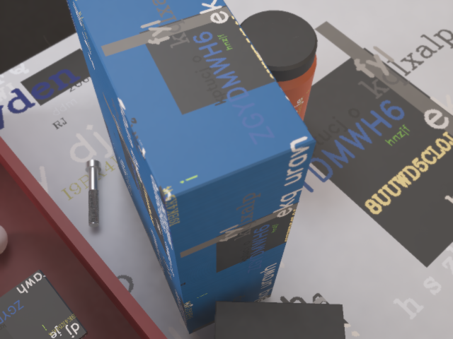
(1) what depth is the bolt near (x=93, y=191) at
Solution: roughly 16.3 inches
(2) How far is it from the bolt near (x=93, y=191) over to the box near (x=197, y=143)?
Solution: roughly 9.0 inches
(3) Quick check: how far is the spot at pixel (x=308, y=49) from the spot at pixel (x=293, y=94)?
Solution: roughly 1.3 inches
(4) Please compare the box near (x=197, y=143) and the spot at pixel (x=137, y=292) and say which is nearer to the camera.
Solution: the box near (x=197, y=143)
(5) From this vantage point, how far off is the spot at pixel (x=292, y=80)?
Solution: roughly 14.4 inches
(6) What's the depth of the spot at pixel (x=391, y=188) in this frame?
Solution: roughly 16.9 inches
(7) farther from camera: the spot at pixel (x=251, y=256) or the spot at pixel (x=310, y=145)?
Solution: the spot at pixel (x=251, y=256)
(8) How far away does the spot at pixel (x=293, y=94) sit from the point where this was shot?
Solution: roughly 14.7 inches
